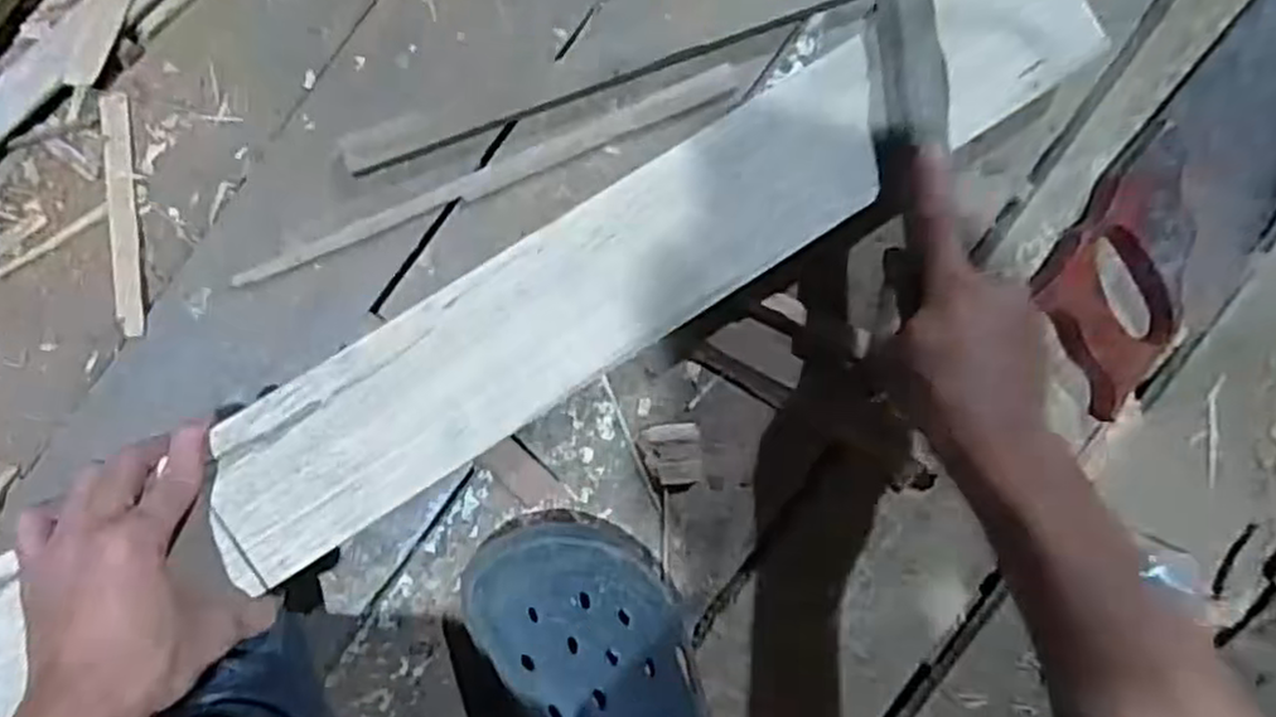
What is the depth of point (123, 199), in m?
0.481
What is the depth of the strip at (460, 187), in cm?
49.7
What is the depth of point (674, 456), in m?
0.507
